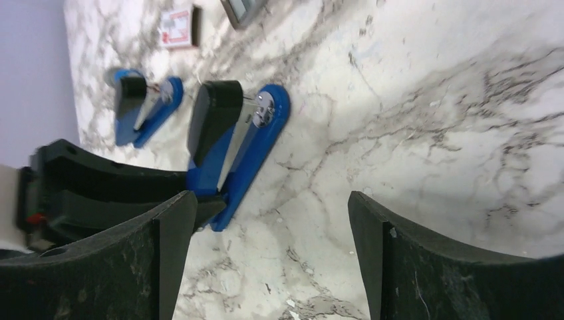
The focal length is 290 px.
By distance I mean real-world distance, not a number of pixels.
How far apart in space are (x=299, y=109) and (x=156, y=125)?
0.229m

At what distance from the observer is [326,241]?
8.04 inches

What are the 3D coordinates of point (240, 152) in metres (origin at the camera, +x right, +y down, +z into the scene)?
(-0.038, -0.008, 0.251)

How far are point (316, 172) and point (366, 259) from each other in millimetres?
94

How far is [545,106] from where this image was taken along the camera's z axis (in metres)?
0.122

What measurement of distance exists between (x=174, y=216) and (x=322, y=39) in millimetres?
150

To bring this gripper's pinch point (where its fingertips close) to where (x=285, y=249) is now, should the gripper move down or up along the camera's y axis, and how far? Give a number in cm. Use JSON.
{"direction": "down", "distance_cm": 5.1}

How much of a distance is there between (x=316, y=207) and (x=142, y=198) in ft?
0.458

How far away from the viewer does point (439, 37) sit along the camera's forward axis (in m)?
0.148

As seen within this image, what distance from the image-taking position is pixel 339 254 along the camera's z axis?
0.649 ft

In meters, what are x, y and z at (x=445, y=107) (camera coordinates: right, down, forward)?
(0.084, -0.028, 0.148)

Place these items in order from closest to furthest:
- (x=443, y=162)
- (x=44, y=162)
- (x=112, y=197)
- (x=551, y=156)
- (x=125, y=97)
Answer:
(x=551, y=156) < (x=443, y=162) < (x=44, y=162) < (x=112, y=197) < (x=125, y=97)

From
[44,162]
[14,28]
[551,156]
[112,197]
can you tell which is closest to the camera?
[551,156]

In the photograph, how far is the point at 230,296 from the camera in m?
0.291

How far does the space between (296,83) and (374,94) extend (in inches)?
2.49

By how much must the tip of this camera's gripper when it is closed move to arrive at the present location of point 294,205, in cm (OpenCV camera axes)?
(1.4, 1.5, 7.3)

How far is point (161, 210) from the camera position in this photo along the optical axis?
0.113 metres

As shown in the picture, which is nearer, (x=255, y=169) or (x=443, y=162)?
(x=443, y=162)

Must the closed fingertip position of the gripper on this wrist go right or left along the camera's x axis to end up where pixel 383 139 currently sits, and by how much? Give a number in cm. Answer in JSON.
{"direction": "right", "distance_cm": 6.5}

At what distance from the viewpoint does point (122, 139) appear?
0.385 meters

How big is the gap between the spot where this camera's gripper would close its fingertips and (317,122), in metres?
0.077

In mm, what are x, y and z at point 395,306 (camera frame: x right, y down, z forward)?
(35, 45, 90)

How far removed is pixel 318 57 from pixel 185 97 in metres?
0.183

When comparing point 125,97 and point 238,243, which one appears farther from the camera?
point 125,97

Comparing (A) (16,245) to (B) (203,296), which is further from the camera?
(B) (203,296)

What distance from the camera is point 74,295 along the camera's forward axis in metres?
0.062

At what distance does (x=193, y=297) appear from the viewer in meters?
0.343
